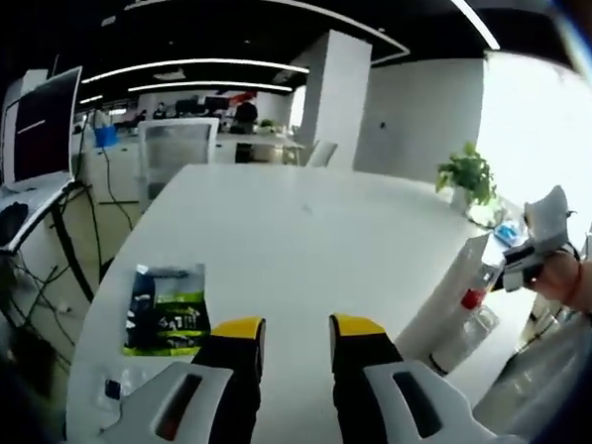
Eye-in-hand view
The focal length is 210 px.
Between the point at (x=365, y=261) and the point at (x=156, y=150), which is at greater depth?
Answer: The point at (x=156, y=150).
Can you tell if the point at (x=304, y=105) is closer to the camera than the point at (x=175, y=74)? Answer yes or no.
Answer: Yes.
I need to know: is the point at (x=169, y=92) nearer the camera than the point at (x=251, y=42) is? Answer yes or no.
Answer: No.
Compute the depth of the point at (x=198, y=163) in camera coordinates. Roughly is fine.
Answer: 1.1 m.
